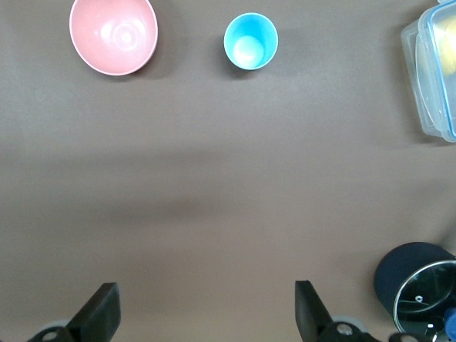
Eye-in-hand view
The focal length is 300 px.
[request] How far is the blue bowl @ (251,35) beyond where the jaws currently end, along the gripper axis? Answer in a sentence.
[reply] The blue bowl @ (251,35) is 0.350 m ahead.
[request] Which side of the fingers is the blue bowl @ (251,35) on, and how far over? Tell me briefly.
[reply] From here, 0.052 m right.
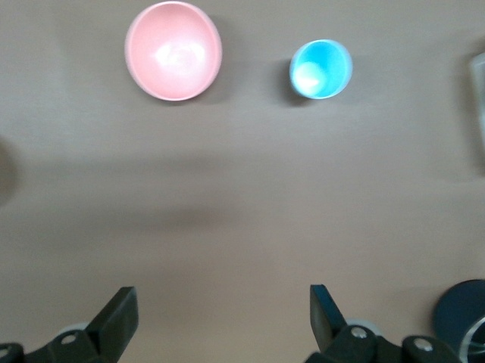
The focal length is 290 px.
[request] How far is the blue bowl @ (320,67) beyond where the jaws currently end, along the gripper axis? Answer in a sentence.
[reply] The blue bowl @ (320,67) is 0.320 m ahead.
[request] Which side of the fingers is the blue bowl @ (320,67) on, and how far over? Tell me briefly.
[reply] From here, 0.134 m right.
